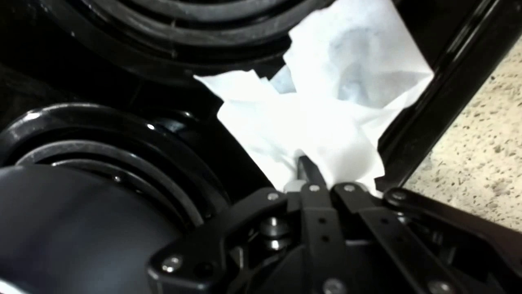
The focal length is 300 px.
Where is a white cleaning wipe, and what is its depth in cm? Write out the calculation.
Position in the image: (318, 113)
Edges: (249, 154), (424, 59)
Apparent span = sqrt((424 - 249)^2 + (154 - 59)^2) = 199 px
Actual span: about 9.1 cm
Depth = focal length * actual span / apparent span = 300 * 9.1 / 199 = 13.7 cm
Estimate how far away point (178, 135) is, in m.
0.18
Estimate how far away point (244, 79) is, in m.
0.15
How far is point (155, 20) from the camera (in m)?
0.15
